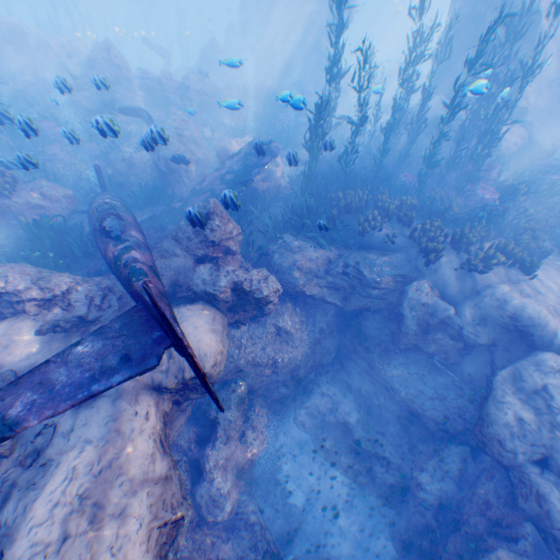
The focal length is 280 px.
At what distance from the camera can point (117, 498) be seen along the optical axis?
13.3 feet

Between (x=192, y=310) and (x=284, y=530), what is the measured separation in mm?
12235

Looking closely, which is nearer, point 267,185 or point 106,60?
point 267,185

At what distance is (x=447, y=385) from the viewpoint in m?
9.31

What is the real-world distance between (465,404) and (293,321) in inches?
239

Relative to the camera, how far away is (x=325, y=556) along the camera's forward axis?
10344 millimetres

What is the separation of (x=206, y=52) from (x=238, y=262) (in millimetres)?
29668

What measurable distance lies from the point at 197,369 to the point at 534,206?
15.8 meters

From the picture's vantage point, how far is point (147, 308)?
4949 millimetres

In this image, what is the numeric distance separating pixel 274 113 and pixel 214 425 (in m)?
21.1

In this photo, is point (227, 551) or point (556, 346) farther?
point (556, 346)

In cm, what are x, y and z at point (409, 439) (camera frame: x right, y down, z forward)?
(489, 605, 1061)

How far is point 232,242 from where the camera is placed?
8.19 metres

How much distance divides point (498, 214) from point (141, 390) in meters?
12.9

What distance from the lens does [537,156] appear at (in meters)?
16.2

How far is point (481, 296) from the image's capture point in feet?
28.7

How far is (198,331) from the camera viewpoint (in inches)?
238

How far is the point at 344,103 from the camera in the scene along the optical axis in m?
28.5

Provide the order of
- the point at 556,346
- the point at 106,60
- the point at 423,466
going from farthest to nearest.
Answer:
1. the point at 106,60
2. the point at 423,466
3. the point at 556,346

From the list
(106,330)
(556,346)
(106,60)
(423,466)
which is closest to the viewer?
(106,330)

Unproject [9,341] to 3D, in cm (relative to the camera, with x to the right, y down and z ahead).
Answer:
(-565, 129, 584)

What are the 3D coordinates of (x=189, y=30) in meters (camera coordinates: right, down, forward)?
(-16.59, -45.75, 51.28)

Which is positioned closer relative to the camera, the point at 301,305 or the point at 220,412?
the point at 220,412
